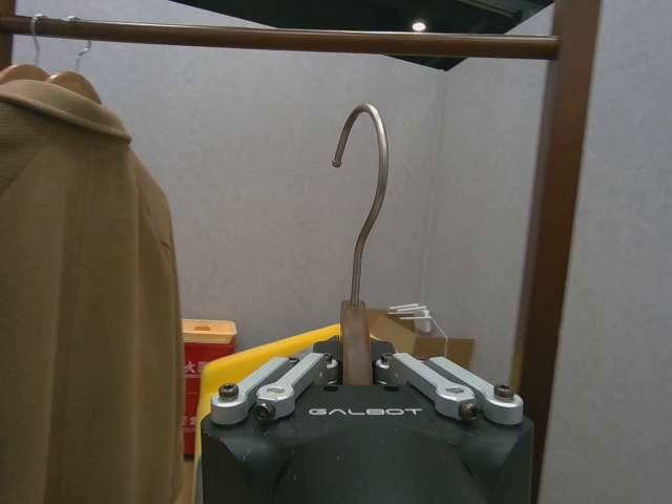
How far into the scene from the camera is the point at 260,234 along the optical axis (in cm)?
218.4

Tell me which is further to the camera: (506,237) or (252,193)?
(252,193)

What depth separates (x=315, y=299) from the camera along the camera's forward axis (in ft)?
7.431

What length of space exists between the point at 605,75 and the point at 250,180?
1552 mm

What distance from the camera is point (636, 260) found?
112.0 centimetres

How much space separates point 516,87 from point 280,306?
149.7cm

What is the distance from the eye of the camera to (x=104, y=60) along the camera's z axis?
1.932 meters

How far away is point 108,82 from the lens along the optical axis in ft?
6.393

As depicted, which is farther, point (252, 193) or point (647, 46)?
point (252, 193)

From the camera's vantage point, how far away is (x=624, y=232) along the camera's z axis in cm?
115.2

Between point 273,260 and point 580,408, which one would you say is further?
point 273,260

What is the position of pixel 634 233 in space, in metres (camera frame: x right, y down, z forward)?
(0.834, -0.062, 1.130)

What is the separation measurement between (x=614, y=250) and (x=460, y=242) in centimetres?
54.8

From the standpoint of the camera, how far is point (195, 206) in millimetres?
2104

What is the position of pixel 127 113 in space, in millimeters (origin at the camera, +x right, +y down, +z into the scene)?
(-988, -686, 1975)

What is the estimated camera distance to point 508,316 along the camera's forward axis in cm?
144.3

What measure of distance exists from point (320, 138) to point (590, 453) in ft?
5.762
